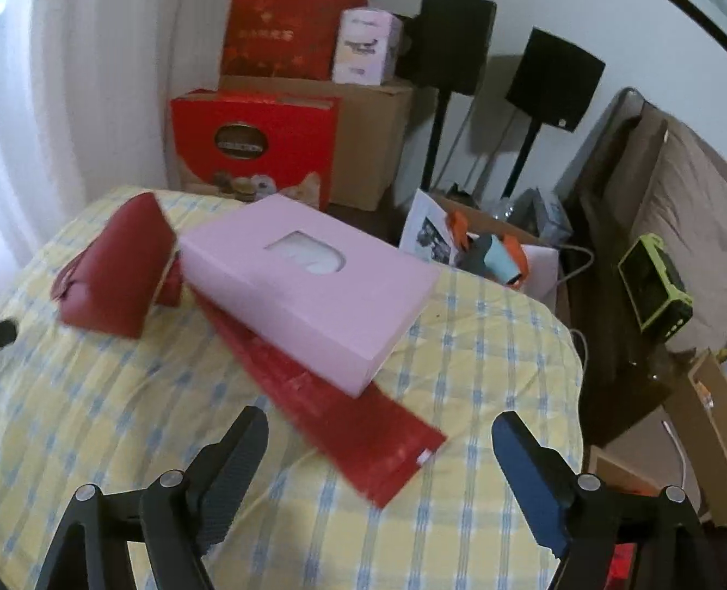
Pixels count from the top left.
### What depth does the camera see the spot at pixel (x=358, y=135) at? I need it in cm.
Approximately 57.9 cm.

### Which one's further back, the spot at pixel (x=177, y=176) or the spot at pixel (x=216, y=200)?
That's the spot at pixel (x=177, y=176).

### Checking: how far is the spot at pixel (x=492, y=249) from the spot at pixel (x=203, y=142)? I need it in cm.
~58.6 cm

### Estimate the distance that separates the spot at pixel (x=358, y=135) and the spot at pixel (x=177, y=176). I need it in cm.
It's about 39.0 cm.

